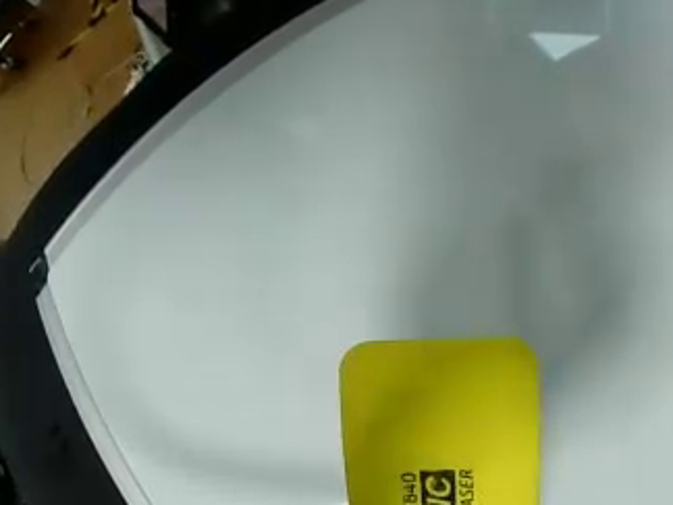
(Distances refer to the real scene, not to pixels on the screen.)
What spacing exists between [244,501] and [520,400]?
0.16 meters

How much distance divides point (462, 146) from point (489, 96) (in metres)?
0.03

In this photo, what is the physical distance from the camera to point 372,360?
0.09 m

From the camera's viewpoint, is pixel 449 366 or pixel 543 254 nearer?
pixel 449 366

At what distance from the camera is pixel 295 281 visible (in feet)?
0.63

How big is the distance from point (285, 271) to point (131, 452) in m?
0.13

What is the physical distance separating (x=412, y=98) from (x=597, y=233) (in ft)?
0.34

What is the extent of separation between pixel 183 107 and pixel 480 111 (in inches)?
6.22

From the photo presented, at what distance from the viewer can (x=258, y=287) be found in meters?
0.20

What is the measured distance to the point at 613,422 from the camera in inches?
5.67

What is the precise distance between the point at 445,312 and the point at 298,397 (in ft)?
0.24

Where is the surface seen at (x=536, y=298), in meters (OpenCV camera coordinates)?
(0.080, 0.017, 0.163)

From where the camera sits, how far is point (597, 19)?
178 mm

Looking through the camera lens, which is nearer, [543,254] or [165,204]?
[543,254]

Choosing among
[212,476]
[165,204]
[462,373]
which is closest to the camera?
[462,373]

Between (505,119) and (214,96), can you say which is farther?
(214,96)

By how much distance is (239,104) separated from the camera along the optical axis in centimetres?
21.8

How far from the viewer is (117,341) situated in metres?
0.21

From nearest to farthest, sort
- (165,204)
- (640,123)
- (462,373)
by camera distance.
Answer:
(462,373), (640,123), (165,204)

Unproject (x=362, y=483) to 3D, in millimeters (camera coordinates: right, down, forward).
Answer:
(4, 50, 86)

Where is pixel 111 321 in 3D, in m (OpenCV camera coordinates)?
(-0.127, 0.031, 0.218)

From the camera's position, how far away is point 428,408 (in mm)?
86

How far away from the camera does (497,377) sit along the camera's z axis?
0.08 m
